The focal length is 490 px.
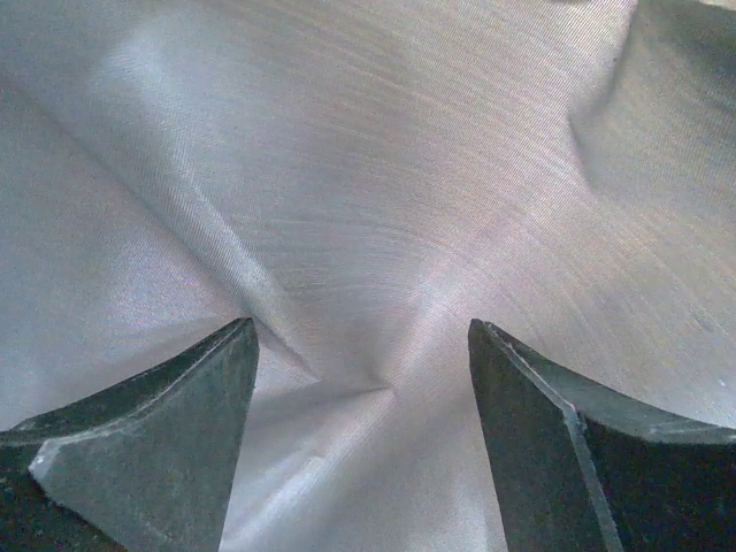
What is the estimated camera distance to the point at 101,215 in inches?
7.26

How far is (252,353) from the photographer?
14.5 centimetres

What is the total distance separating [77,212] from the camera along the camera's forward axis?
0.598ft

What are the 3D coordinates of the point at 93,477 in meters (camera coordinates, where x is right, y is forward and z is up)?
(-0.034, 0.061, -0.025)

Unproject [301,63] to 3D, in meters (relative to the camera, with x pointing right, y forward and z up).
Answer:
(-0.023, 0.173, 0.075)

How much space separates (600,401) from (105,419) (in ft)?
0.268

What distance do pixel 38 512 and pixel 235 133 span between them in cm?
14.5

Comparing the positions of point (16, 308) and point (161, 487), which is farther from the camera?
point (16, 308)

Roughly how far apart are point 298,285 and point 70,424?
0.412ft

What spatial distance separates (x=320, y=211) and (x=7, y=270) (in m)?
0.121

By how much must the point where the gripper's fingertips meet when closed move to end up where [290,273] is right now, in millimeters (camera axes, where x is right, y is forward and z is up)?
(-24, 44, 18)

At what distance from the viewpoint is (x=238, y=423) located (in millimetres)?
127

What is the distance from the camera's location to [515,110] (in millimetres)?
186

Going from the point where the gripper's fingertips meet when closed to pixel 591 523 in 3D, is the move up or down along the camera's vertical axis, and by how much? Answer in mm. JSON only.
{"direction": "down", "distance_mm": 18}

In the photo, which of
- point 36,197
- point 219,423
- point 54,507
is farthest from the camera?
point 36,197

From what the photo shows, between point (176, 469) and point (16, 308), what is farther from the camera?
point (16, 308)

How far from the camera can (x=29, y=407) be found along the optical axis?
0.652 ft

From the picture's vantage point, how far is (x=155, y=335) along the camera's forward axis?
0.206 m

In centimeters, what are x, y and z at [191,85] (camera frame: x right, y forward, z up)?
(-6.1, 16.9, 6.6)

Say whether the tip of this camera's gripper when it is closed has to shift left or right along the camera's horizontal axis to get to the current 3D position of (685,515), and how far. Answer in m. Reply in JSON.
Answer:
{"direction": "right", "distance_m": 0.041}

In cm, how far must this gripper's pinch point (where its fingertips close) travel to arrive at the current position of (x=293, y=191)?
6.5

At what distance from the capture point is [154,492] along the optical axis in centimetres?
7.8

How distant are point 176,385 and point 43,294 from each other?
0.447 feet

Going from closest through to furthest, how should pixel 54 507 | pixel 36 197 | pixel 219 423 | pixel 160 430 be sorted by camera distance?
pixel 54 507 → pixel 160 430 → pixel 219 423 → pixel 36 197

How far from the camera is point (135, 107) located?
0.168 m

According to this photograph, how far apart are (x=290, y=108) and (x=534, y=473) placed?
0.467 feet

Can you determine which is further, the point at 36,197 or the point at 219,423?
the point at 36,197
